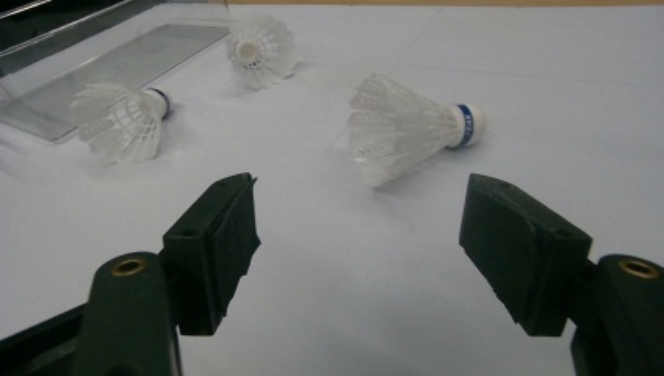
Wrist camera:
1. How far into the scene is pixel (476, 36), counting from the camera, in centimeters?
About 32.7 cm from the camera.
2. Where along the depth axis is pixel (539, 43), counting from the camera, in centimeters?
Roughly 30.0 cm.
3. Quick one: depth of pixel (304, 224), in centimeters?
That's 18.8 cm.
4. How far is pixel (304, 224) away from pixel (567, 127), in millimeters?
I'd say 177 mm.
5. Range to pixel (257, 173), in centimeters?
22.6 cm.
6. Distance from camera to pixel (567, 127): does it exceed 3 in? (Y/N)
Y
